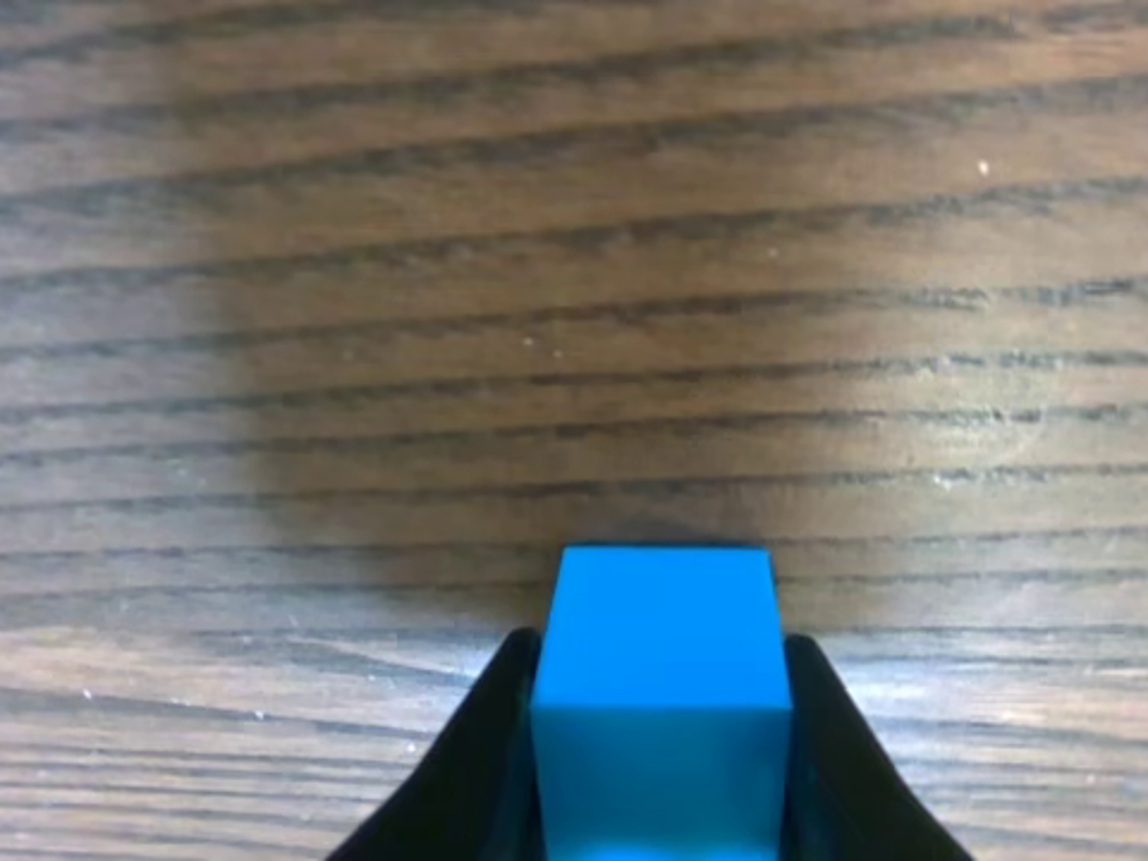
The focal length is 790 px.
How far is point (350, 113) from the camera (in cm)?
7.7
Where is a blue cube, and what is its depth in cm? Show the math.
Pixel: (661, 701)
Edge pixels: (532, 704), (790, 704)
Size in the image = 790 - 532 = 258 px
True size ≈ 2.5 cm
Distance = focal length · true size / size in the image = 790 · 2.5 / 258 = 7.7 cm
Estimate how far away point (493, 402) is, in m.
0.091
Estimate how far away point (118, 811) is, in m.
0.125
